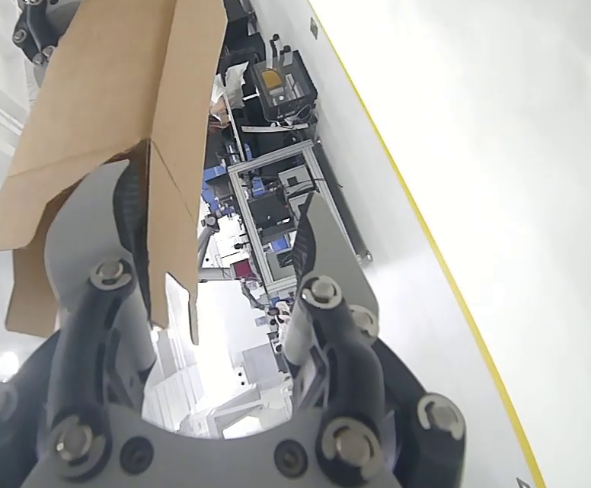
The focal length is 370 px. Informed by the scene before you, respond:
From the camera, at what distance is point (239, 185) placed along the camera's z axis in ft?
10.843

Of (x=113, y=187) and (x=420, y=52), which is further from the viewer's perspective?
(x=420, y=52)

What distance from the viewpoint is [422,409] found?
0.082m

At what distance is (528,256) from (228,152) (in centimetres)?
322.5

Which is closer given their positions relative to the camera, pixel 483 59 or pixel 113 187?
pixel 113 187

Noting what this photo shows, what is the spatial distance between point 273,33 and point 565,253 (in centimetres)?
375.3

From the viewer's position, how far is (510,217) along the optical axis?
14.78 inches

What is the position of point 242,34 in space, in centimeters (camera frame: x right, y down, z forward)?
(-57.4, -244.1, 398.9)

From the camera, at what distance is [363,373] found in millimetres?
80

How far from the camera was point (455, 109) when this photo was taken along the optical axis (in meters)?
0.381

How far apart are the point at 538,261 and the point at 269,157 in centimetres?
310.9

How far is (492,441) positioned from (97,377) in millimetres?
2709

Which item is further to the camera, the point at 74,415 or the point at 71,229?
the point at 71,229

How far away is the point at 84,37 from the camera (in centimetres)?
15.4

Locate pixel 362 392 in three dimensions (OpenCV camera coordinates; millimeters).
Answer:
(13, 28, 77)

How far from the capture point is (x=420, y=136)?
0.462 metres

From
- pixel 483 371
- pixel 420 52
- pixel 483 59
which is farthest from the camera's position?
pixel 483 371

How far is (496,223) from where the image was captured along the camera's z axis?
39.9 cm

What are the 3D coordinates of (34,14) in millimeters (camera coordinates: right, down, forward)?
(-145, -130, 165)

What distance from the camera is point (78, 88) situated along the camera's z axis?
0.462 ft

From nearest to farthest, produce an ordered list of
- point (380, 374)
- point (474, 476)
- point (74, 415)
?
point (74, 415), point (380, 374), point (474, 476)

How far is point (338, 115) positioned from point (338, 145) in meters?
0.282

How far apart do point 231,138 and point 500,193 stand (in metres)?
3.184
